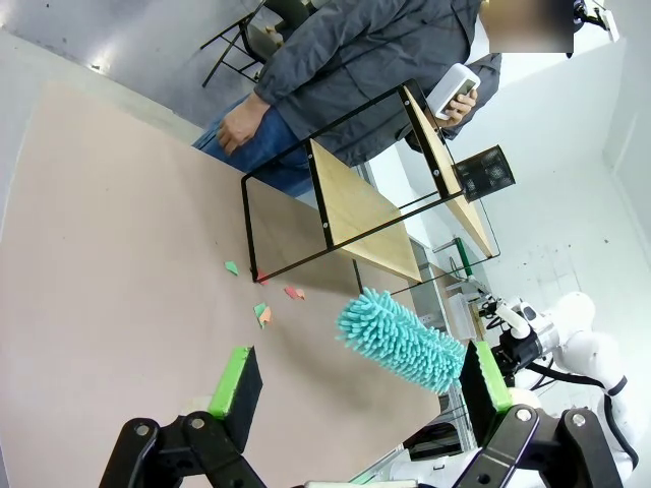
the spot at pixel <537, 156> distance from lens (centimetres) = 284.5
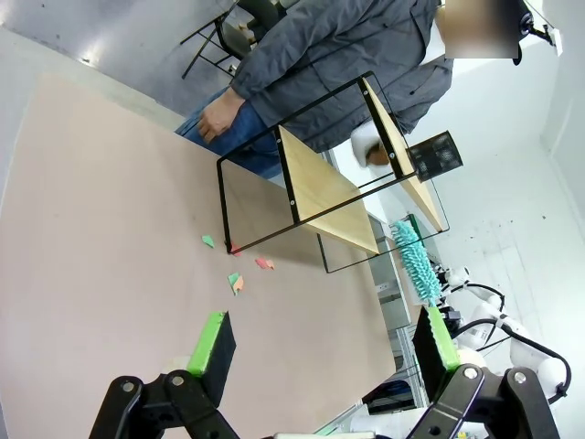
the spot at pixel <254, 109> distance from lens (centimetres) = 78.8
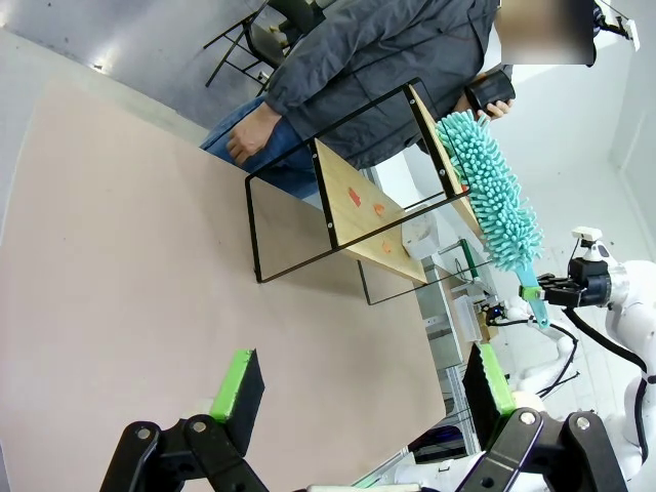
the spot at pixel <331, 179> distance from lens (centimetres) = 58.9
